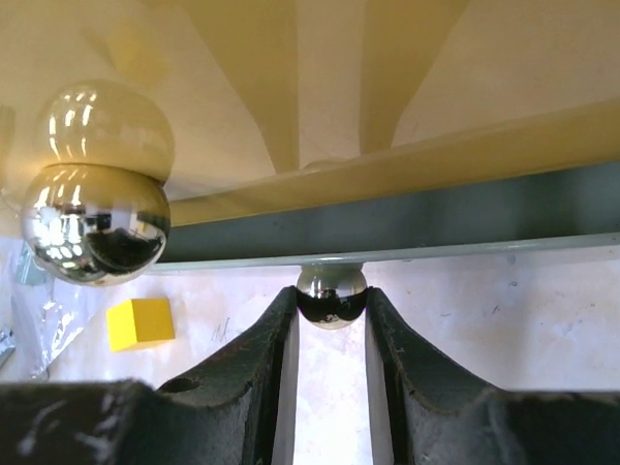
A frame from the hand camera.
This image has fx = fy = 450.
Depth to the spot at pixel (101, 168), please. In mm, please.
around 86mm
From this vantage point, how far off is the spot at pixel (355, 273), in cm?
around 13.6cm
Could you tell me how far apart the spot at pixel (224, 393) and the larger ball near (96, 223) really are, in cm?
around 3.8cm
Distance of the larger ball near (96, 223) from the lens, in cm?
around 8.3cm
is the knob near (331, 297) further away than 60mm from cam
yes
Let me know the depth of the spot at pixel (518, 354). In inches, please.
around 6.3in
